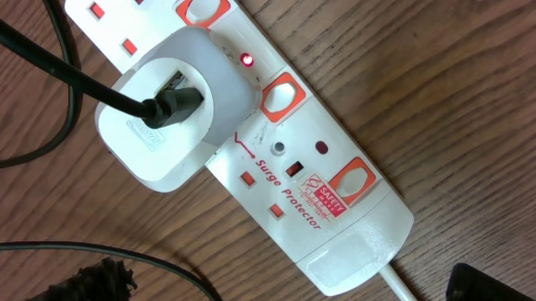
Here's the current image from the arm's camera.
The gripper, to aim squarely at the small red light at (246, 58), must move in the image up.
The forward offset of the small red light at (246, 58) from the gripper's fingertips along the gripper's axis is 9 cm.
Compared with the jaws, the small red light at (246, 58) is off to the left.
